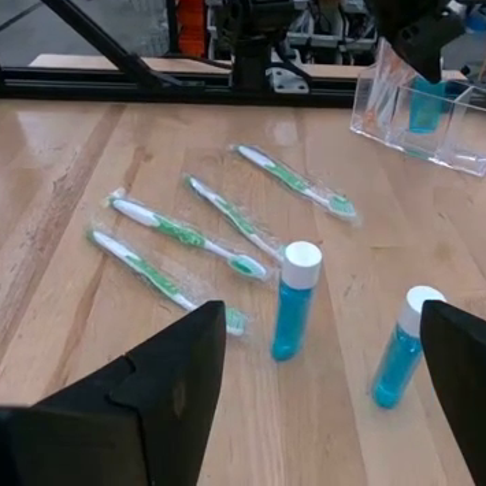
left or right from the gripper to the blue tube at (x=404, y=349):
right
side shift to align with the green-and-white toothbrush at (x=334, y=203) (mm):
right by 42
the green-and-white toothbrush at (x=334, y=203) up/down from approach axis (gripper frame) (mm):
down by 62
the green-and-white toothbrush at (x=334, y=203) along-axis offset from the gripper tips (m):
0.32
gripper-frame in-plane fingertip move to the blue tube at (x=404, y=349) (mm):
right by 59, down by 90
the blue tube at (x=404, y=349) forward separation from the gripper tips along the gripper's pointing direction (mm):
117
